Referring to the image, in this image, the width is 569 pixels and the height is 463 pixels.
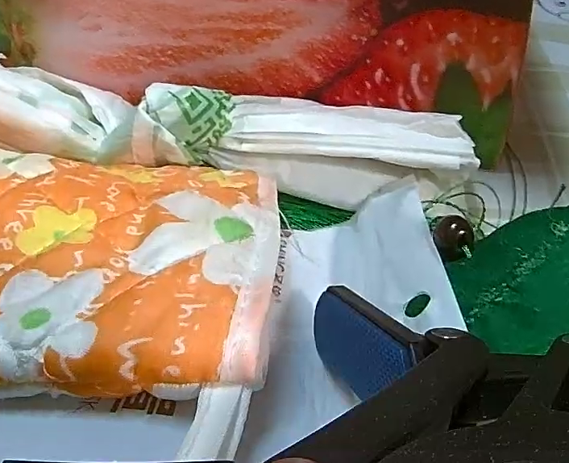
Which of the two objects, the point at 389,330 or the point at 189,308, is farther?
the point at 189,308

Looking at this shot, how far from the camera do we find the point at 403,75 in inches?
9.20

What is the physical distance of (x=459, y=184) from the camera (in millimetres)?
228

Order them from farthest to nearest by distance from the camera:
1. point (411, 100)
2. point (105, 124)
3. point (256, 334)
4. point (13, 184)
point (411, 100) → point (105, 124) → point (13, 184) → point (256, 334)

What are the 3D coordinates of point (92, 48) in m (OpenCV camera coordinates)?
(-0.082, -0.079, 0.244)

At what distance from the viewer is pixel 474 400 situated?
0.090 metres

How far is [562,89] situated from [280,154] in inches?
7.42

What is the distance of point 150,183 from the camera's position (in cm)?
16.1

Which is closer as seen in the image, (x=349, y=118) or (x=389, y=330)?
(x=389, y=330)

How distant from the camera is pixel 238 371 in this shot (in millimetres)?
129

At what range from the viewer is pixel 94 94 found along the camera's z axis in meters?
0.225

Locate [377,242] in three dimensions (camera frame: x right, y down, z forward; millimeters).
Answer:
(29, 4, 184)

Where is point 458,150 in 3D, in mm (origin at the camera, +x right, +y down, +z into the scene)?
(65, -28, 217)

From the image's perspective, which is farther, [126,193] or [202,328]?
[126,193]

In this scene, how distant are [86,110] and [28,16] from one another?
0.062 metres

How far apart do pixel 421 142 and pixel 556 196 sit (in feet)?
0.252

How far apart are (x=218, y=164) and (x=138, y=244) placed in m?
0.085

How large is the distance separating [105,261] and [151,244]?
0.012 m

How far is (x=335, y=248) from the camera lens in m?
0.207

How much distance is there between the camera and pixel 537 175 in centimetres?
25.5

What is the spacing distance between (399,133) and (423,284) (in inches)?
3.22

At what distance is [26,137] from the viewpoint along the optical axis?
20.7cm

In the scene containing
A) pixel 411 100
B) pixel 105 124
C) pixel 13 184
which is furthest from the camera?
pixel 411 100
